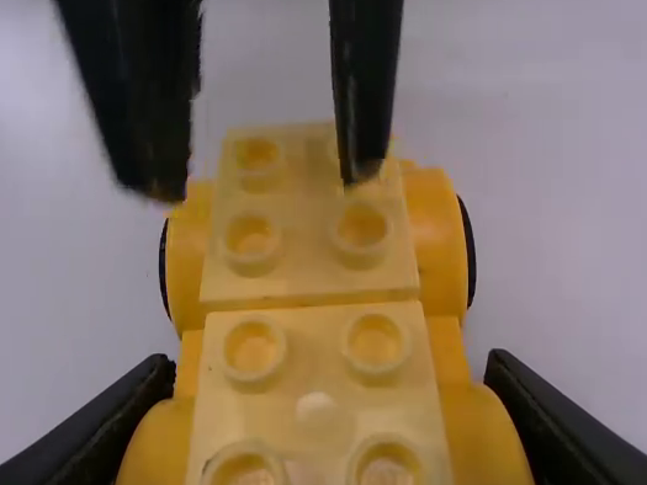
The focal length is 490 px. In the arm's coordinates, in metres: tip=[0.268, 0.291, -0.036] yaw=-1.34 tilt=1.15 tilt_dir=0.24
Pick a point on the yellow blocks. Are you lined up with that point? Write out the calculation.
Yellow blocks: at (314, 360)
Where the gripper would land if lowered vertically: (330, 380)
Gap right in the picture ≈ -0.002 m
Gap up in the picture ≈ -0.009 m, after correcting for the viewing angle (in raw pixels, the point is above the landing spot)
Picture right, in the arm's axes = (cos(yaw), sin(yaw)) = (cos(-1.34), sin(-1.34)) = (0.229, -0.973)
Picture up, in the arm's axes = (-sin(yaw), cos(yaw)) = (0.973, 0.229)
Move = gap right * picture right + gap up * picture up = -0.002 * (0.229, -0.973) + (-0.009) * (0.973, 0.229) = (-0.009, 0.000) m
Goal = tip + move = (0.268, 0.291) + (-0.009, 0.000) = (0.259, 0.291) m
Length of the move = sqrt((-0.009)^2 + 0.000^2) = 0.009 m
Lined up (within 0.02 m)? 0.009 < 0.02, so yes
